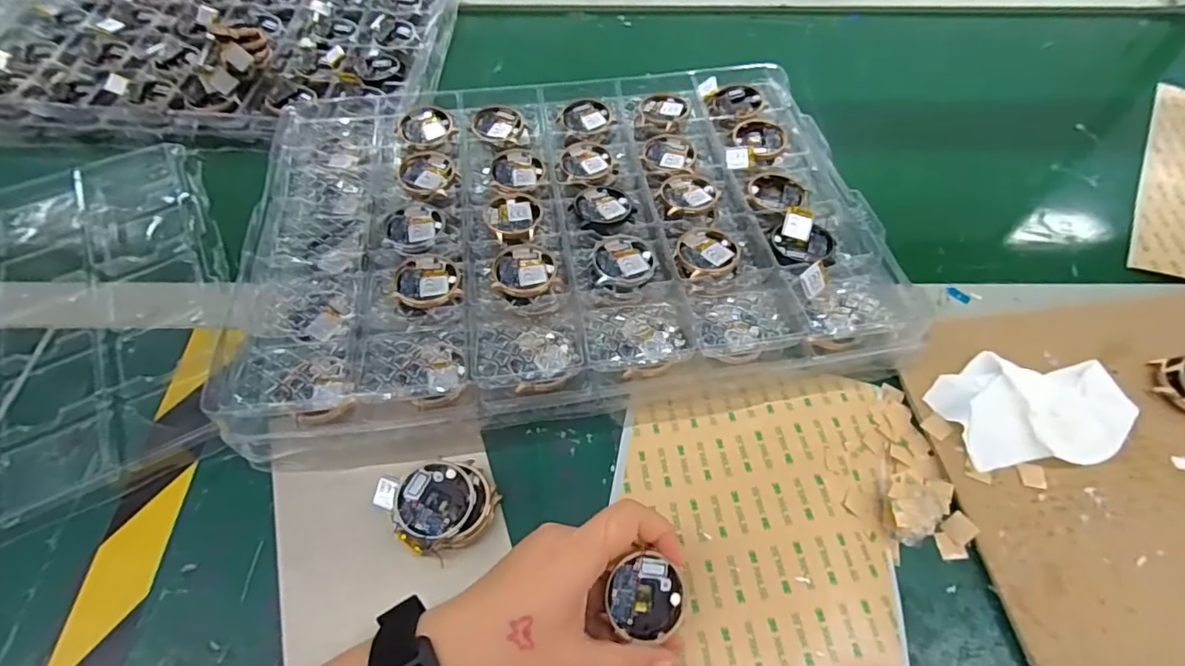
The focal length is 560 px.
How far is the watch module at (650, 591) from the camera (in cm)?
29.4
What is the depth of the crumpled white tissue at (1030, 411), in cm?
36.2
